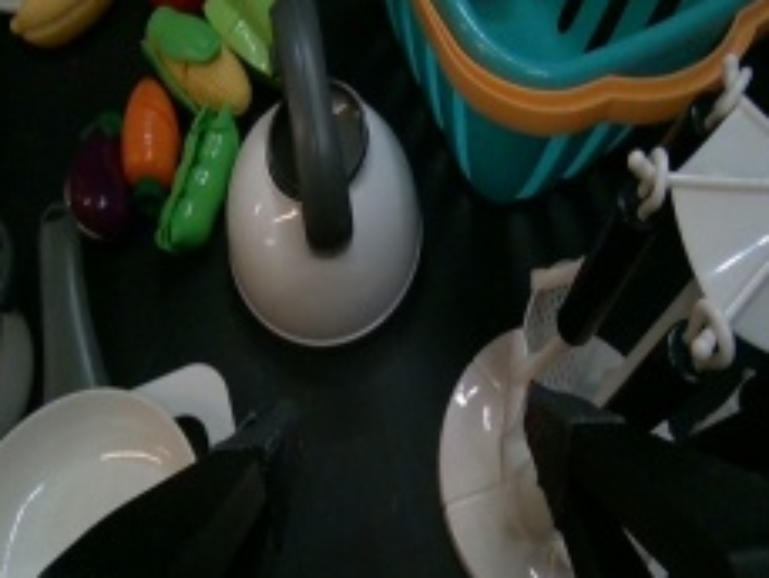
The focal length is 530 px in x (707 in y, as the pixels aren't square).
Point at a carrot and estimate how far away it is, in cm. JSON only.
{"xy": [152, 142], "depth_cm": 33.7}
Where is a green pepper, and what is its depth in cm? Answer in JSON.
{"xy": [199, 189], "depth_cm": 32.8}
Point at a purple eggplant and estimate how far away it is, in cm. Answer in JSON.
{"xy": [99, 193], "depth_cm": 32.4}
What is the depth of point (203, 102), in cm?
35.7
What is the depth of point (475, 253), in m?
0.350
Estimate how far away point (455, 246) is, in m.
0.351
